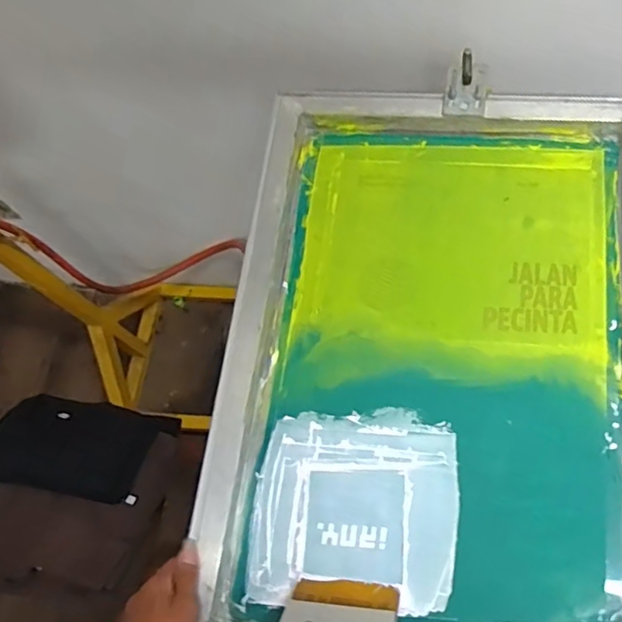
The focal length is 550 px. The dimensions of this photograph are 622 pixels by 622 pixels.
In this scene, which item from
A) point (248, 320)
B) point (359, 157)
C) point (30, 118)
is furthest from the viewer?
point (30, 118)

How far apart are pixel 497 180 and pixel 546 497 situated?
1.286 feet

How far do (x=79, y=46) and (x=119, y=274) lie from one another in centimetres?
55.9

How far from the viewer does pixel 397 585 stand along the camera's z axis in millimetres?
489

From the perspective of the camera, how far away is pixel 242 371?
0.611 metres

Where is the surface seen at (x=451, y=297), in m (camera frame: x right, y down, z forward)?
(0.167, -0.013, 0.633)

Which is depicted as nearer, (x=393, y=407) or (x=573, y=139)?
(x=393, y=407)

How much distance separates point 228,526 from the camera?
56.0cm

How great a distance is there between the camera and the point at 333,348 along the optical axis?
2.082ft

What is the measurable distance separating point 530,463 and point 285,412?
0.879 ft

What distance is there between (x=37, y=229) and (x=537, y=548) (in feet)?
4.947

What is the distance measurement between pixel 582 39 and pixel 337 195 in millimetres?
370

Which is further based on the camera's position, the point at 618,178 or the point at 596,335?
the point at 618,178

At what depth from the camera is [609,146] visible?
0.671m

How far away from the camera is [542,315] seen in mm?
590

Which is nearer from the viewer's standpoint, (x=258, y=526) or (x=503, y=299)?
(x=258, y=526)

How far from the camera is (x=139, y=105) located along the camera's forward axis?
166.5 cm

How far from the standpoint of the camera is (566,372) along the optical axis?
1.808 ft

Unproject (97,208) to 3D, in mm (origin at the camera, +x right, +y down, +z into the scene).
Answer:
(-520, -236, 1707)

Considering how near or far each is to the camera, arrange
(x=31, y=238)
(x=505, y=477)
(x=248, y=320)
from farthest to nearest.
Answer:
(x=31, y=238), (x=248, y=320), (x=505, y=477)

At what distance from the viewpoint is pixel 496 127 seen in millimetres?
718

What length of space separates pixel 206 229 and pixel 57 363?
573 millimetres

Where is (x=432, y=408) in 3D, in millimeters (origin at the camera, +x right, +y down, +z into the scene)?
(133, 106, 573)
